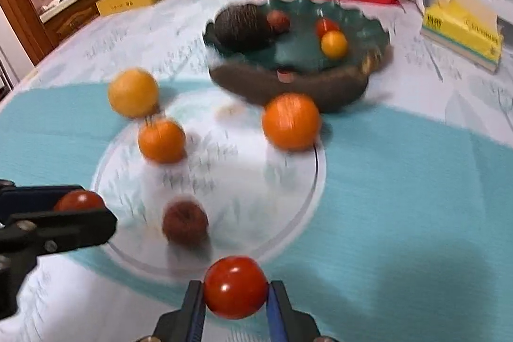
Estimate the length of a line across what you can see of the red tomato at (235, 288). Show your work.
True size ≈ 2.5 cm
Edge pixels: (235, 256), (235, 319)
Size in pixels = 319 − 256 = 63 px
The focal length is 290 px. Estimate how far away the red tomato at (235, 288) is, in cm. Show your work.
Distance from the camera = focal length × true size / size in pixels = 290 × 2.5 / 63 = 11.5 cm
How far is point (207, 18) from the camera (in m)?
0.41
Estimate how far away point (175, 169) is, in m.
0.23
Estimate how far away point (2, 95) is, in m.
1.00
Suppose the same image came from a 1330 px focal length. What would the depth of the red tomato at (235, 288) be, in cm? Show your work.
Distance from the camera = focal length × true size / size in pixels = 1330 × 2.5 / 63 = 52.8 cm
